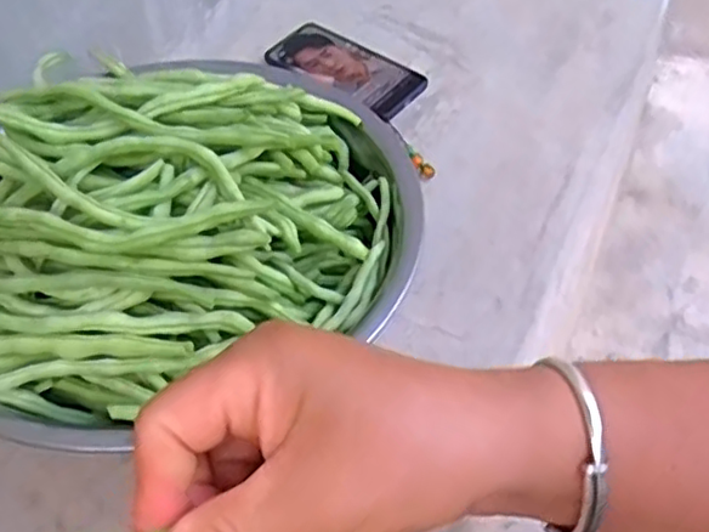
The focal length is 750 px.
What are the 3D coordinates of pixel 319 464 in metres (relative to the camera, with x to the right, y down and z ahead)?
(-0.010, 0.055, 0.205)

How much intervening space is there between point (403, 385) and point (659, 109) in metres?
1.019

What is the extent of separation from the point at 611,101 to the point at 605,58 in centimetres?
6.7

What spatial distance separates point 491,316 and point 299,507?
40.5 cm

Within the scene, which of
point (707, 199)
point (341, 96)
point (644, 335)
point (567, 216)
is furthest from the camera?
point (707, 199)

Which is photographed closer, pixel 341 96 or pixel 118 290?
pixel 118 290

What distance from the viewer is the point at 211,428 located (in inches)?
8.58

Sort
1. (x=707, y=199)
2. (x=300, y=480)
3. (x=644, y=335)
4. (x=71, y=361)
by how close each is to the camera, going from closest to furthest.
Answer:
(x=300, y=480) < (x=71, y=361) < (x=644, y=335) < (x=707, y=199)

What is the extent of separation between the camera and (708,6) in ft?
4.348

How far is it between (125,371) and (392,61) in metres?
0.502

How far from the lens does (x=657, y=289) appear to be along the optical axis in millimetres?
914

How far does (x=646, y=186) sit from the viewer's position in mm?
1087

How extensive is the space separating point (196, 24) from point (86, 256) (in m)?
0.456

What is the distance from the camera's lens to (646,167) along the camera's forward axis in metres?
1.093

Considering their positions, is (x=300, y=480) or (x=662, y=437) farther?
(x=662, y=437)

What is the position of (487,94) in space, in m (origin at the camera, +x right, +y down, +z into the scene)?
(0.136, -0.175, 0.762)

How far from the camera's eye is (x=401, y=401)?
21.6 cm

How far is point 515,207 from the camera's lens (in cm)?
66.3

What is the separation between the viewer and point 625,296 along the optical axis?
90.0 cm

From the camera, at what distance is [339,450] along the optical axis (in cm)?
20.7

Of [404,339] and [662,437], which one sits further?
[404,339]

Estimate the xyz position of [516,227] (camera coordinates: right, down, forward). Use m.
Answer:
(0.141, -0.033, 0.649)

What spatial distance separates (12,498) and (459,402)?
392 millimetres
